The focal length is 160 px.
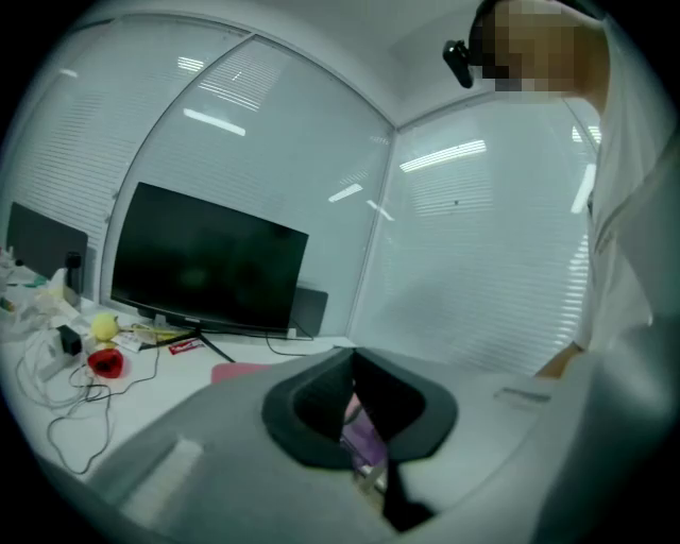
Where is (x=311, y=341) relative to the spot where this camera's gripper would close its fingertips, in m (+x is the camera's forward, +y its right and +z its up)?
(0.692, -0.186, -0.325)

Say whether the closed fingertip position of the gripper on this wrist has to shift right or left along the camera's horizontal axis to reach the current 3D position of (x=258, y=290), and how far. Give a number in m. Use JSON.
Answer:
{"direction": "left", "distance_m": 0.307}

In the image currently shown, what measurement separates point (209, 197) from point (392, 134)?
138.2 centimetres

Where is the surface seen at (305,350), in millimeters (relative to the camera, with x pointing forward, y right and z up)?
(689, -185, -370)

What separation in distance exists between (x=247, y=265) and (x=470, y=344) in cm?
88.8

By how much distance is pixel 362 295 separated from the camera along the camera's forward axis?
1006mm

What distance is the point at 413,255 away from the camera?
802 mm

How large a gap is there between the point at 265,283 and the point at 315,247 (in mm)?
365

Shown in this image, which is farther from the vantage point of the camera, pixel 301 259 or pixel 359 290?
pixel 359 290

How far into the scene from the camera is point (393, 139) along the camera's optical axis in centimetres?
106.3

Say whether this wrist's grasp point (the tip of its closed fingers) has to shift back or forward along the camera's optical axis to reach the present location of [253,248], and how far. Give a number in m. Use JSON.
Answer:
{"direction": "forward", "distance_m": 0.383}

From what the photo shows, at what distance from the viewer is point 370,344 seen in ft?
2.890

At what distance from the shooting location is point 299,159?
705 mm

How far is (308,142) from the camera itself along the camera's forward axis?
2.348ft

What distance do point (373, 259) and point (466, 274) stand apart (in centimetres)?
54.7

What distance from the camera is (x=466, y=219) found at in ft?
2.032

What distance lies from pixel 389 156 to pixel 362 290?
103.0 centimetres

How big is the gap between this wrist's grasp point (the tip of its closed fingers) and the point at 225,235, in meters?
0.540

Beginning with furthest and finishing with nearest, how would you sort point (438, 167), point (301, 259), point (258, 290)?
1. point (438, 167)
2. point (301, 259)
3. point (258, 290)

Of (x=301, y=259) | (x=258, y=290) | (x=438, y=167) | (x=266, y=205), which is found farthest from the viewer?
(x=438, y=167)

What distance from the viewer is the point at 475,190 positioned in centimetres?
59.7

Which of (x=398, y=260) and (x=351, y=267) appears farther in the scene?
(x=351, y=267)

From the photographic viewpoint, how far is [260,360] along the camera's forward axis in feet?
1.655

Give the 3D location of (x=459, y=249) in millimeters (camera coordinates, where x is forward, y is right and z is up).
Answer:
(630, 513, 97)

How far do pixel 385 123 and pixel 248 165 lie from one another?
113.9 centimetres

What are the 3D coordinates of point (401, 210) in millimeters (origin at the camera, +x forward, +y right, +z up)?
(916, 340, 366)

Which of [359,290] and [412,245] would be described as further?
[359,290]
